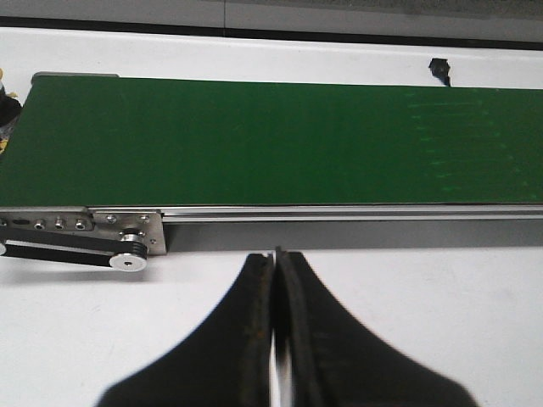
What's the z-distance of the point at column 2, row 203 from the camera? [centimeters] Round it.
roughly 30 cm
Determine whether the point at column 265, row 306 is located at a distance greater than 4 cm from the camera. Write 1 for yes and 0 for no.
1
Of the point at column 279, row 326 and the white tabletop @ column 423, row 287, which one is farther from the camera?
the white tabletop @ column 423, row 287
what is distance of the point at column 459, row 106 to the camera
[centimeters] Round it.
roughly 41 cm
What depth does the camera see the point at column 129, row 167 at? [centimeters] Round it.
roughly 33 cm
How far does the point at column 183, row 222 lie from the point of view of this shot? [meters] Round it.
roughly 0.33 m
